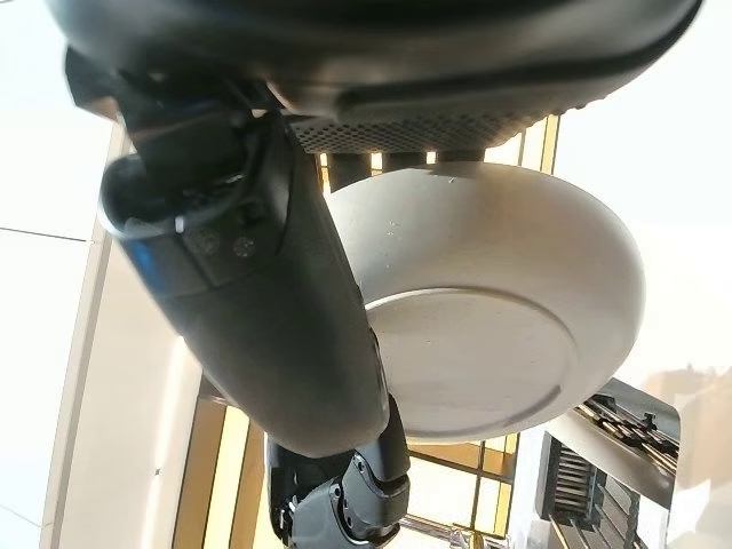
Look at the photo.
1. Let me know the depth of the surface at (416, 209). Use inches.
roughly 4.5 inches
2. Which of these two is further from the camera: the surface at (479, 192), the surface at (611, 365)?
the surface at (611, 365)
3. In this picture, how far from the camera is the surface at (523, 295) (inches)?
roughly 4.8 inches
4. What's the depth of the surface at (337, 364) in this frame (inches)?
roughly 3.0 inches
